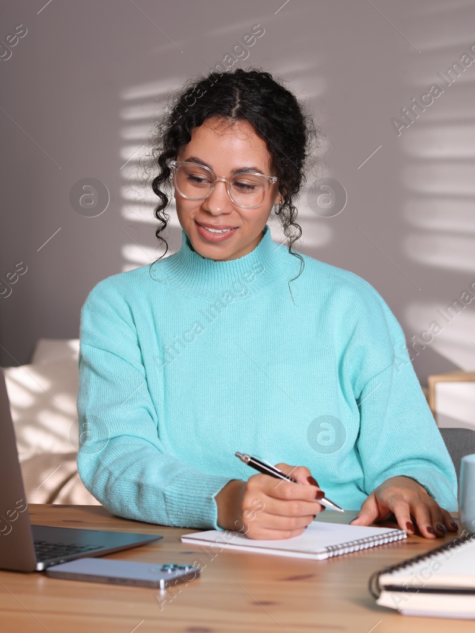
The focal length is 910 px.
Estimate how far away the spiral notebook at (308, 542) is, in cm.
110.9
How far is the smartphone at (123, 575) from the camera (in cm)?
96.9
